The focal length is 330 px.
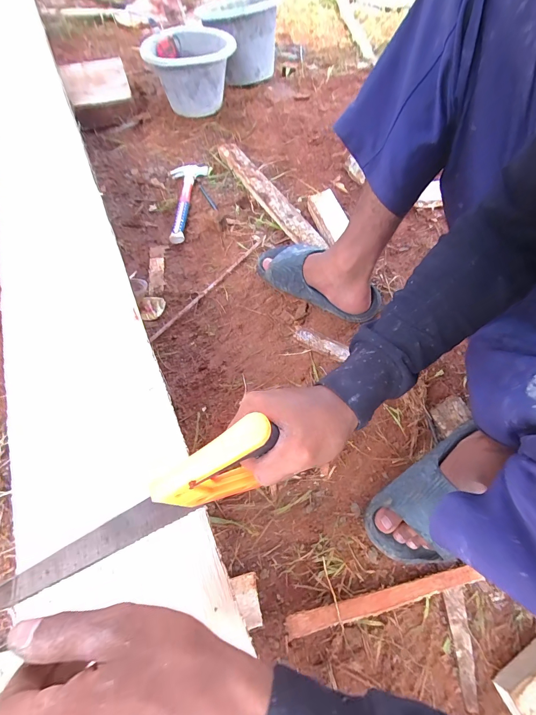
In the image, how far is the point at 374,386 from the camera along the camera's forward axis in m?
0.273

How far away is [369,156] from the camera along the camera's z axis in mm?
482

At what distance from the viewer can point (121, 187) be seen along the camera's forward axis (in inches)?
34.87

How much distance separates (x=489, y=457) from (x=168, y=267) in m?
0.697

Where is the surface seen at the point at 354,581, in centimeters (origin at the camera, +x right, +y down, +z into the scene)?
(11.5, 29.8, 43.8)

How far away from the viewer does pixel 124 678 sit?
0.536 feet

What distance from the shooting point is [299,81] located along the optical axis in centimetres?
123.5

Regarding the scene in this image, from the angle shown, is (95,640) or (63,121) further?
(63,121)

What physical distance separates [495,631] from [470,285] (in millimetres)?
449

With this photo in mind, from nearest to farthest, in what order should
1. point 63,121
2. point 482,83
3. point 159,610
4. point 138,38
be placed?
point 159,610, point 482,83, point 63,121, point 138,38

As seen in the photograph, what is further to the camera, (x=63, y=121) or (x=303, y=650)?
(x=63, y=121)

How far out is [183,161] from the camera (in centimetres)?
94.1

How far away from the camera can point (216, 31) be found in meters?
1.041

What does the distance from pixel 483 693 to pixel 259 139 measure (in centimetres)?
123.5

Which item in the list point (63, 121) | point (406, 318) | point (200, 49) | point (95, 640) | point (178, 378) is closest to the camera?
point (95, 640)

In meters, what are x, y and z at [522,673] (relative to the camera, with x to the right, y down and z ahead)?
(0.296, 0.367, 0.383)

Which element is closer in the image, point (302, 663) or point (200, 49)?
point (302, 663)

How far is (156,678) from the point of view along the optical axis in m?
0.167

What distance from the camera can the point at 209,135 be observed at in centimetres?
101.3

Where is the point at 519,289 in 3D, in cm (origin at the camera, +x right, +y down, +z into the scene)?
(23.3, -6.3, 30.6)

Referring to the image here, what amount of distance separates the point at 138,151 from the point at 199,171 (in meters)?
0.216

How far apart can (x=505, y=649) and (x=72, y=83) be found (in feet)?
5.298

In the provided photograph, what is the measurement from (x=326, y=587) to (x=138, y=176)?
1.030 metres
